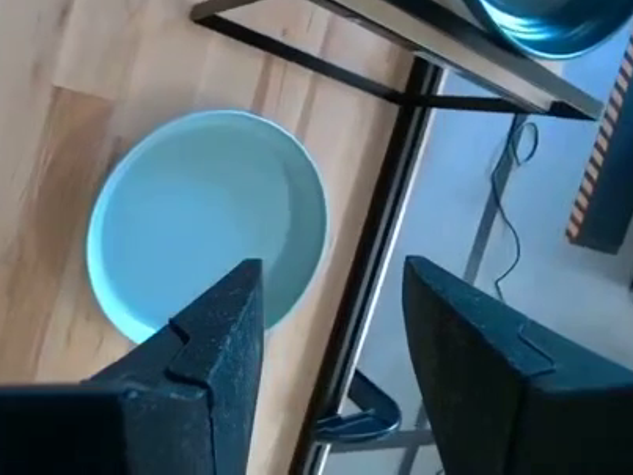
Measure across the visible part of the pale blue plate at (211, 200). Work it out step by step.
True size: about 18.3 cm
Edges: (88, 237), (326, 208)
Size in pixels = sqrt((326 - 88)^2 + (237 - 208)^2) = 240 px
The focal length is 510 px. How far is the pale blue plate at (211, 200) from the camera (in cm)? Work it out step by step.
Distance = focal length * true size / size in pixels = 510 * 18.3 / 240 = 38.9 cm
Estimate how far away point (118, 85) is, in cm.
33.4
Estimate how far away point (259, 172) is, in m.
0.40
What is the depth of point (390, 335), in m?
1.78
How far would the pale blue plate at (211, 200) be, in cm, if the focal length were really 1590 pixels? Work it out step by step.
Distance = focal length * true size / size in pixels = 1590 * 18.3 / 240 = 121.2 cm
